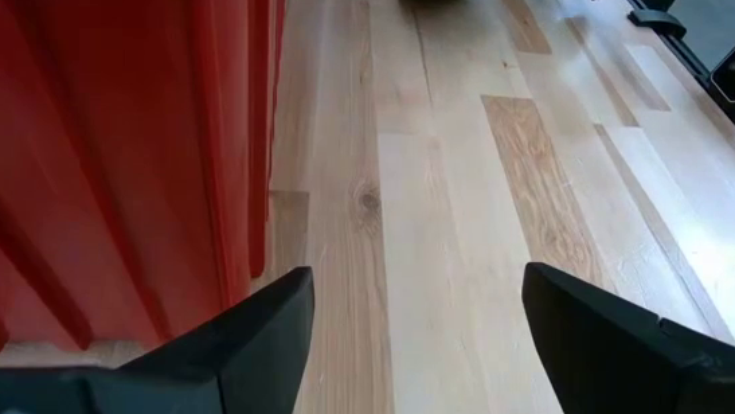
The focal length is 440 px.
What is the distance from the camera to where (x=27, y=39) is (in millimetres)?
88

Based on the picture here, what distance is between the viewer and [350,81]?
342mm

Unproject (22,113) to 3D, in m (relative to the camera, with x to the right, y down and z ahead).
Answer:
(-0.079, -0.021, 0.102)

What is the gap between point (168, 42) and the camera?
0.091m

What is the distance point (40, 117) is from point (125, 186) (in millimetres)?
26

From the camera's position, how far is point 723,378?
5.2 centimetres

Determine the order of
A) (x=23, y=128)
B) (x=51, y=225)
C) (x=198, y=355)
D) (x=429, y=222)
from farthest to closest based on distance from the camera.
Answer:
(x=429, y=222), (x=51, y=225), (x=23, y=128), (x=198, y=355)

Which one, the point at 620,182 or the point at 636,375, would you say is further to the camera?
the point at 620,182

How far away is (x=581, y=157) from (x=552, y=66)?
12.2 centimetres

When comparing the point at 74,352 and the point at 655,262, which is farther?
the point at 655,262

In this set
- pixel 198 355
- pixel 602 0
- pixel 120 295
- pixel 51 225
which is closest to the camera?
pixel 198 355

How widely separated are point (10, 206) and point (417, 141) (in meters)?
0.232

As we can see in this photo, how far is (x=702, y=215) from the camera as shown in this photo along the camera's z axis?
295mm

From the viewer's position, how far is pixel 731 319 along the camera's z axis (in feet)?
0.800

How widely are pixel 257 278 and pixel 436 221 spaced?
0.358 ft

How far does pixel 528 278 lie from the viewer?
103 millimetres

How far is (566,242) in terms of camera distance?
266 millimetres

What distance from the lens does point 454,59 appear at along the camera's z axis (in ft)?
1.250

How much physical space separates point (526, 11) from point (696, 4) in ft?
8.904

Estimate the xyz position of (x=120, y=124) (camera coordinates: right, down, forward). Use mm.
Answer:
(-59, -20, 106)

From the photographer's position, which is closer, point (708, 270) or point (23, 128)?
point (23, 128)

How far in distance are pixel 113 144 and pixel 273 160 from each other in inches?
6.64

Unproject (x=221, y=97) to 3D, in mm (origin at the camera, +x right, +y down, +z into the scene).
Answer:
(-35, -26, 105)
